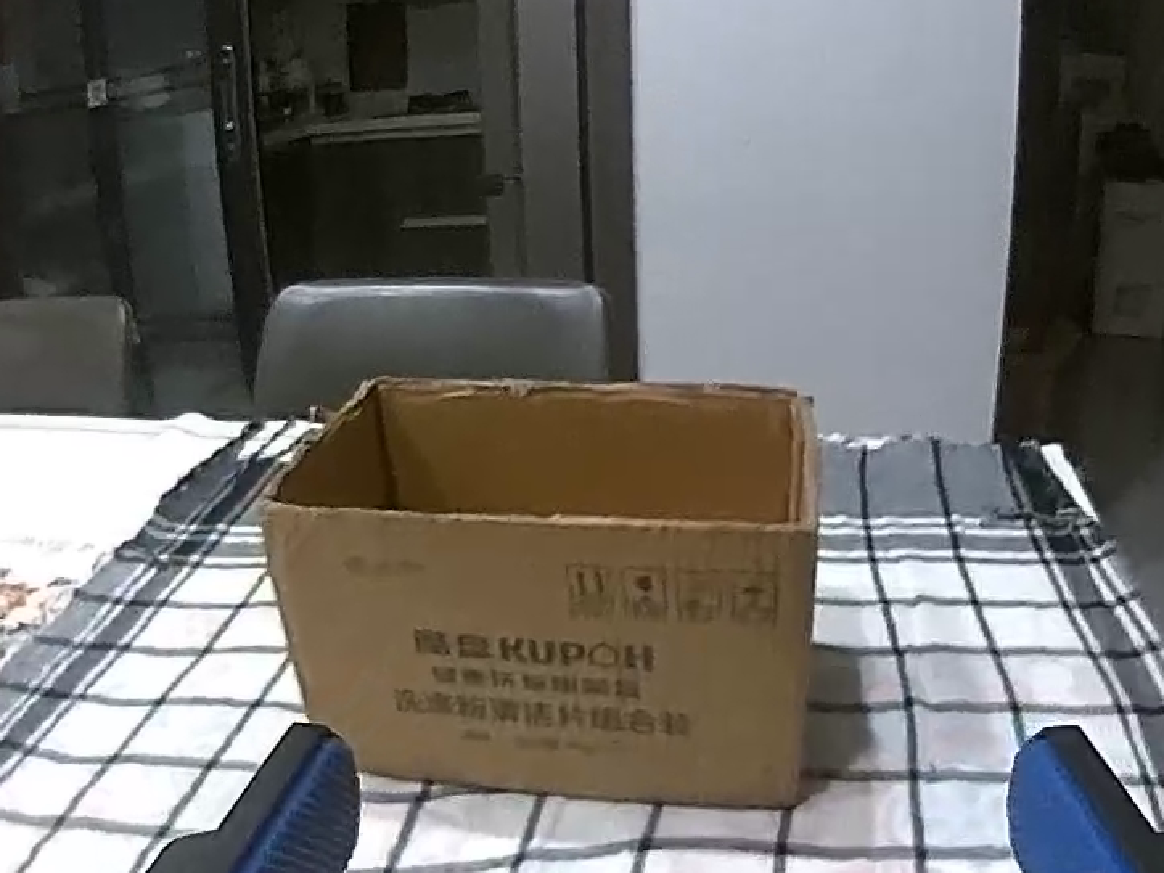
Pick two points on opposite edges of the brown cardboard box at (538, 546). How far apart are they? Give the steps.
Physical span: about 20.2 cm
Edge pixels: (526, 789), (547, 384)
Span in the image = sqrt((547 - 526)^2 + (789 - 384)^2) = 406 px
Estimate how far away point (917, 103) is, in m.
1.398
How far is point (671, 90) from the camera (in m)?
1.434
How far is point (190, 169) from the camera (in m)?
1.677
